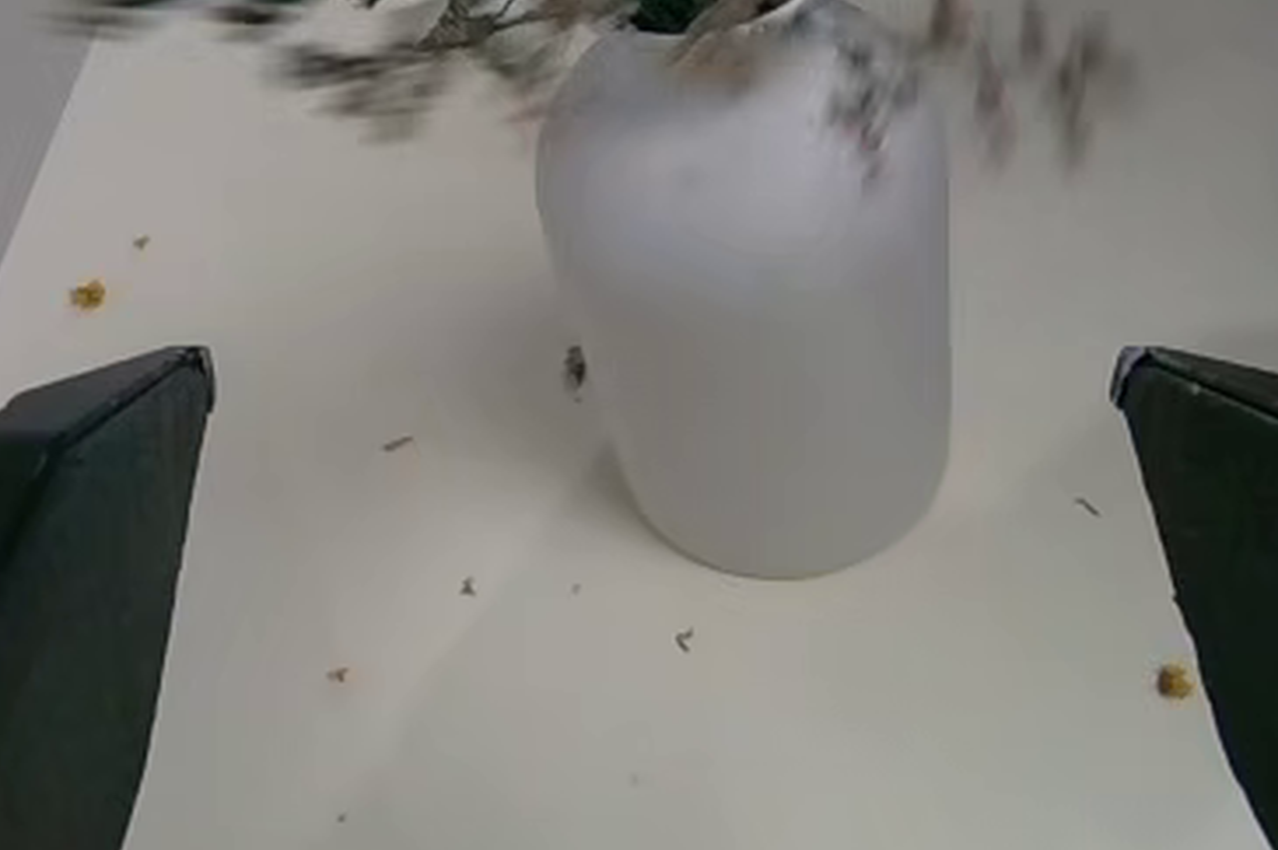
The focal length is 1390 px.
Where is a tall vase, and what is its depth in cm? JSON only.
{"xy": [747, 194], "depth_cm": 23.3}
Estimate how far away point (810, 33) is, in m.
0.23
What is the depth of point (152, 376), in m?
0.09
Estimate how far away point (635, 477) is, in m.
0.29
